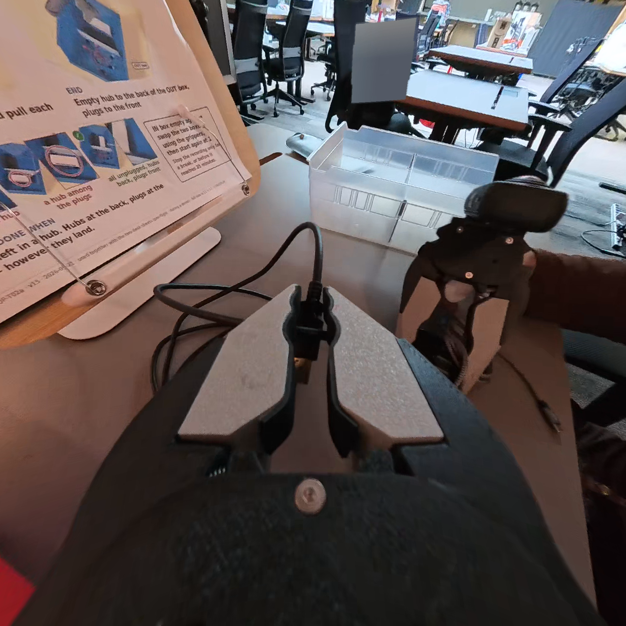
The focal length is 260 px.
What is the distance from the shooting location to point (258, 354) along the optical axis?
0.288 ft

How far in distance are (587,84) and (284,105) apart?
4506 millimetres

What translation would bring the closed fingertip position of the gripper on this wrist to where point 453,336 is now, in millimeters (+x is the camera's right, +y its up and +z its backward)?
(150, -40, -127)

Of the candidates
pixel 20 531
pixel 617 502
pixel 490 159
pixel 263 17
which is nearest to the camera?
pixel 20 531

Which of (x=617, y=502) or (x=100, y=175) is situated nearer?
(x=100, y=175)

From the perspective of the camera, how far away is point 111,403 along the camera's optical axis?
228 millimetres

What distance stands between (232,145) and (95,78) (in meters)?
0.130

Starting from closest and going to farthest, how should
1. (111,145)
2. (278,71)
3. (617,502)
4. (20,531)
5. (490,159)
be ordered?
(20,531) < (111,145) < (617,502) < (490,159) < (278,71)

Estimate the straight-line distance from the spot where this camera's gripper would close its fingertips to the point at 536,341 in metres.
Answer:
0.329

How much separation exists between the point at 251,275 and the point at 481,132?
5.887ft

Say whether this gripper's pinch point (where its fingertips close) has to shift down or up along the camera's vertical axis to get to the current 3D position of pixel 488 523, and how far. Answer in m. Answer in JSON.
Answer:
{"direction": "down", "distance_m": 0.053}

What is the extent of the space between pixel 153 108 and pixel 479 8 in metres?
7.681

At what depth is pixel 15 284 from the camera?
0.544ft

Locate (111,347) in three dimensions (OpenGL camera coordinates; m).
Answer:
(-0.201, -0.034, -0.262)

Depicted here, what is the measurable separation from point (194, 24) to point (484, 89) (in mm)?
2179

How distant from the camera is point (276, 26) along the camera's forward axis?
329.4cm

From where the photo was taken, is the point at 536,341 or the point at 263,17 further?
the point at 263,17

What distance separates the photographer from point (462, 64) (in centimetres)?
203.6

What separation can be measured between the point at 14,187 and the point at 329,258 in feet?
1.015

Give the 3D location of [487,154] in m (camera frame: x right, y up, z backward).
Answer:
(0.299, 0.271, -0.450)

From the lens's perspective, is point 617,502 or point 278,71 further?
point 278,71

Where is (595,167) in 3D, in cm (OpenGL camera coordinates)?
(349.2, 180.1, -324.3)

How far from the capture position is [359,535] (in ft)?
0.147

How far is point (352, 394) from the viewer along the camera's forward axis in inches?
2.94

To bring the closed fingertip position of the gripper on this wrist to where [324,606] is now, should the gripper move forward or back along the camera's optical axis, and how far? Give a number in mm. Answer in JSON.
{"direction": "back", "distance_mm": 114}

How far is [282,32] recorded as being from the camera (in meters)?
2.756

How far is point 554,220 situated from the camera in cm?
15.1
